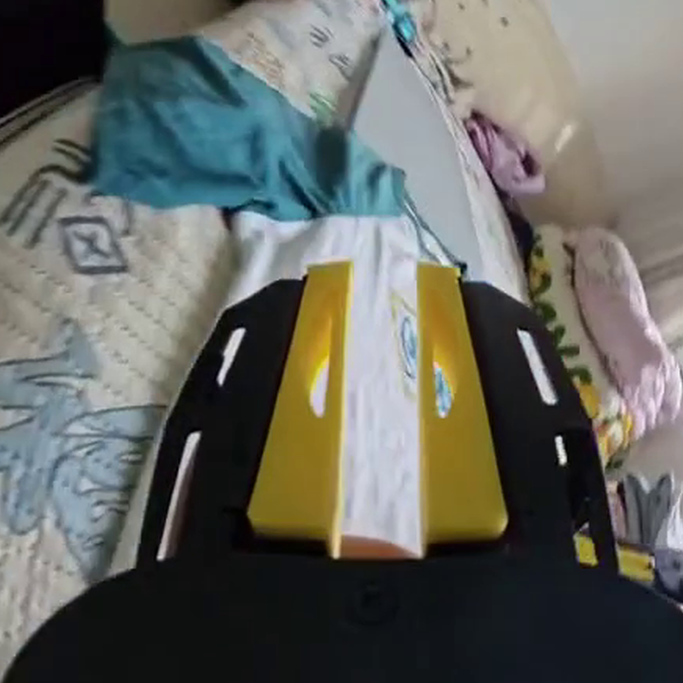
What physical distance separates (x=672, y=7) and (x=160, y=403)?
124.81 inches

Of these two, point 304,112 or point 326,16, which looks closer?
point 304,112

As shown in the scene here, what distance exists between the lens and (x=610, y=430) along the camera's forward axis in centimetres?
162.2

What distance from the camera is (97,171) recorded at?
0.258 m

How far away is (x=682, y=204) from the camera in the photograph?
2445 mm

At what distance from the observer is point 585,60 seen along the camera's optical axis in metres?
1.997

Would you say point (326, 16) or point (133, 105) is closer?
point (133, 105)

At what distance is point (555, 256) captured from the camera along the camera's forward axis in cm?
208.5

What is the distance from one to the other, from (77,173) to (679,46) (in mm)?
3219

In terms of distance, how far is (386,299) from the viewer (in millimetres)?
542

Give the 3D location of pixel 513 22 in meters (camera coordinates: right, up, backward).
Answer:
(0.929, 1.723, -1.857)

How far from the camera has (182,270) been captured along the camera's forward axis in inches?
11.57

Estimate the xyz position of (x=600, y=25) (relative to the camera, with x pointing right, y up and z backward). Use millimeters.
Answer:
(1508, 1791, -1814)

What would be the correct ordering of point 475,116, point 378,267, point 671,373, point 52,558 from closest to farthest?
1. point 52,558
2. point 378,267
3. point 671,373
4. point 475,116

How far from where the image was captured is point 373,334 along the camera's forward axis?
48.5 centimetres

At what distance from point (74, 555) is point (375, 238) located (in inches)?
19.41

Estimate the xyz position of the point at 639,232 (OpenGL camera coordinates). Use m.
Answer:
(2.104, 0.697, -2.573)

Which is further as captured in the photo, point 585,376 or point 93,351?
point 585,376

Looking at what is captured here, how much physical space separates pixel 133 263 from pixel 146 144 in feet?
0.345

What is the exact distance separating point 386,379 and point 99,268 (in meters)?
0.316

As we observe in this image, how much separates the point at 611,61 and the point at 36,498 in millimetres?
3066

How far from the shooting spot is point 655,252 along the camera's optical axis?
94.51 inches

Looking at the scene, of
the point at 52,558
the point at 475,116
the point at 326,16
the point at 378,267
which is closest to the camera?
the point at 52,558
